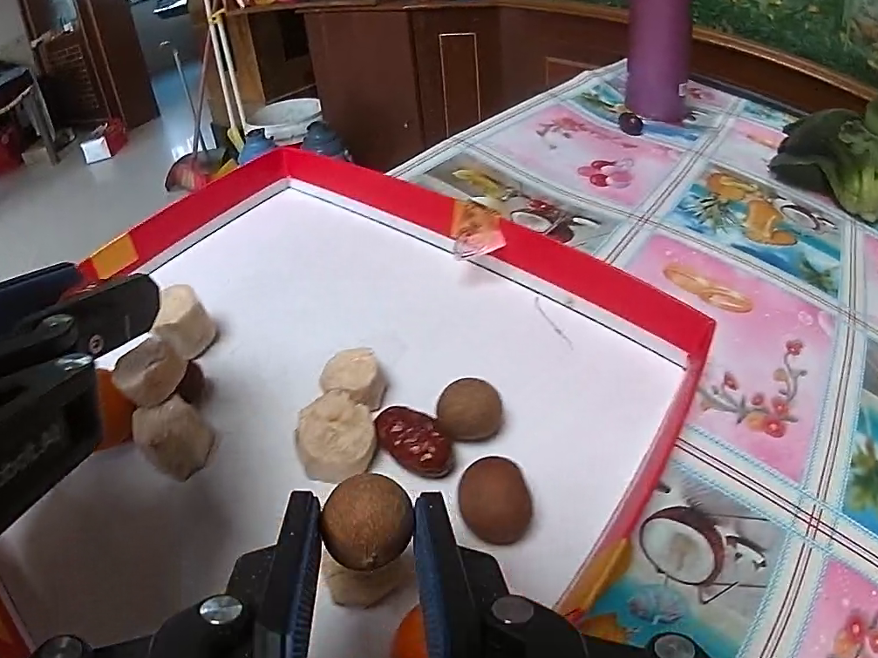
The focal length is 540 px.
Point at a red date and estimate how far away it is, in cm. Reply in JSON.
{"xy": [408, 433], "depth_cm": 17.3}
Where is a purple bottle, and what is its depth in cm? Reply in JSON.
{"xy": [656, 4], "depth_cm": 33.7}
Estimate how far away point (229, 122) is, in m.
1.977
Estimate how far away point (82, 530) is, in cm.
17.3
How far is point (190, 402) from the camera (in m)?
0.202
